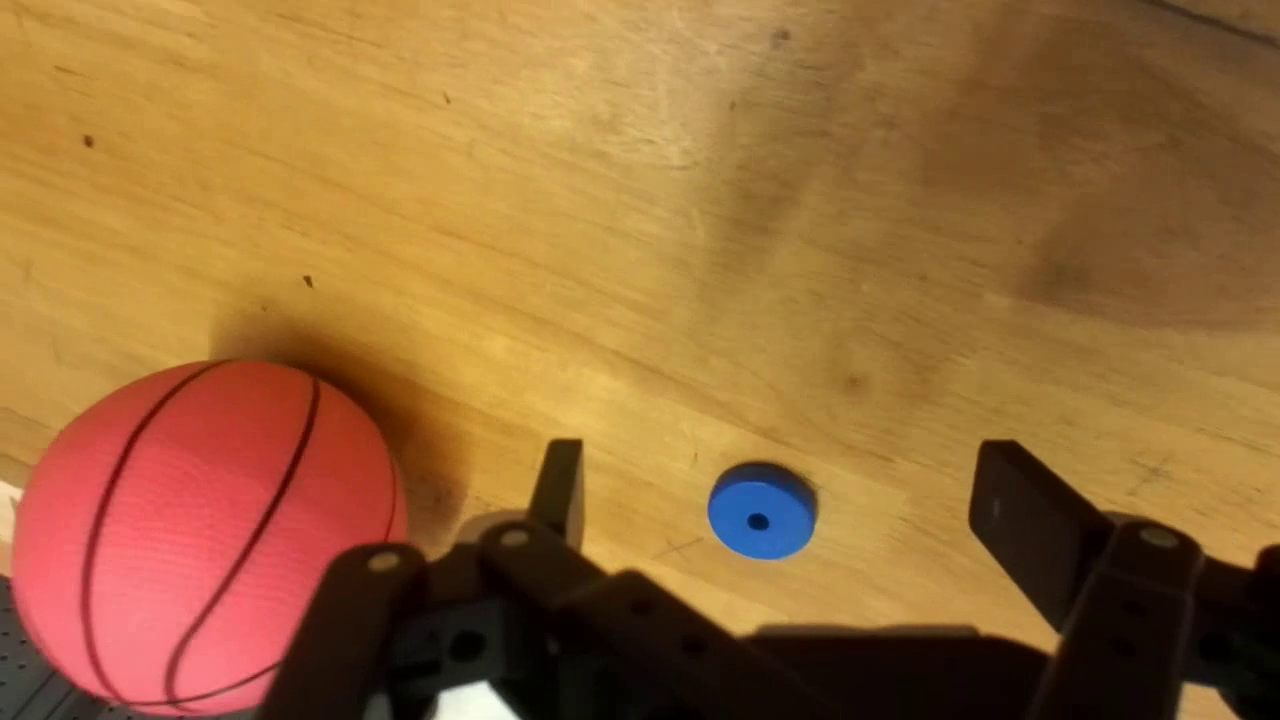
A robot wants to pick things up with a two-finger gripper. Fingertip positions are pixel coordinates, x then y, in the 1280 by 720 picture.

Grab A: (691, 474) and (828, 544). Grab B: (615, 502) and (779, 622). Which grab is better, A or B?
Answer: A

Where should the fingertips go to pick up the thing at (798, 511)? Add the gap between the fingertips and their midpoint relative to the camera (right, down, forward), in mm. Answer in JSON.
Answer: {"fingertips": [[684, 488], [846, 525]], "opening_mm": 59, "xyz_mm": [44, 52, 268]}

